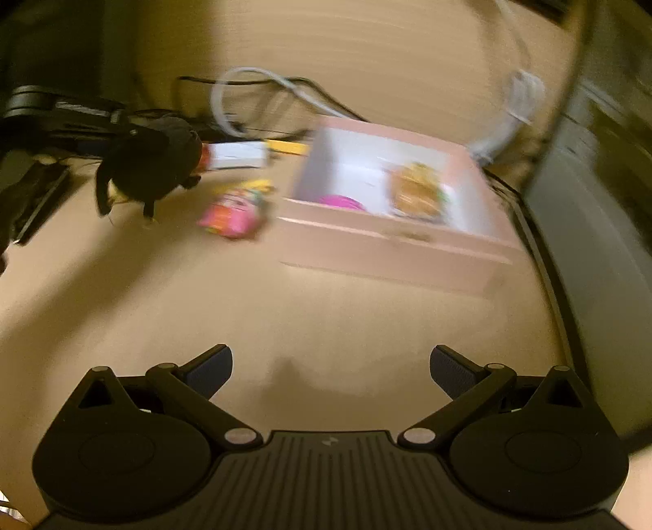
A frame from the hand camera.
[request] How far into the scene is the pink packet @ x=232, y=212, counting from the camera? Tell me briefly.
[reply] Maybe 26.4 centimeters.
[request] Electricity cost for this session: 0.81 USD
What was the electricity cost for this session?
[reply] The electricity cost for this session was 0.81 USD.
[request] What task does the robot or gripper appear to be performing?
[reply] Possibly sorting small items into a box
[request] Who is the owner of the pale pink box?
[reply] The photograph does not show who owns the box, so I cannot tell.
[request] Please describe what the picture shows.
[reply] A black two-fingered gripper is open above a light wooden surface that holds an open pale pink box with small items inside, a colourful packet beside it, and several cables and dark equipment towards the back.
